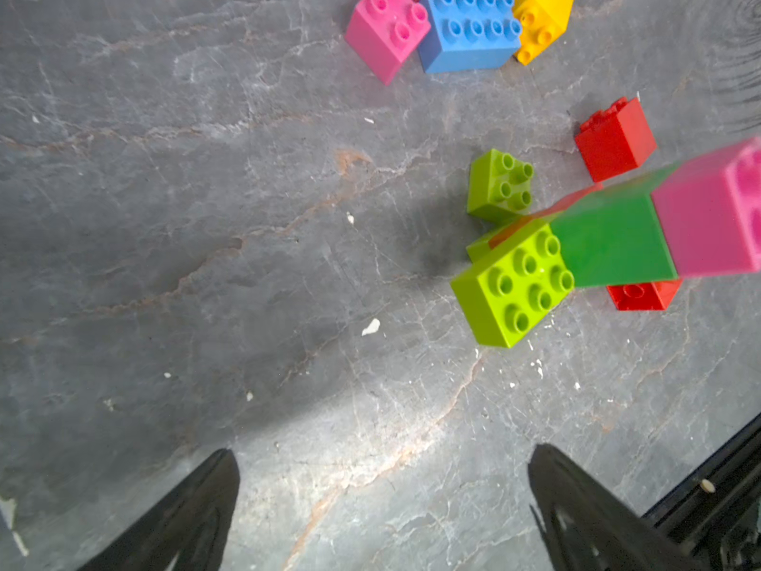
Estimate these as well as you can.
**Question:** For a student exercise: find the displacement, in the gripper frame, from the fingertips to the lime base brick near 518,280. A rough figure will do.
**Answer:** right 6 centimetres / up 3 centimetres / forward 6 centimetres

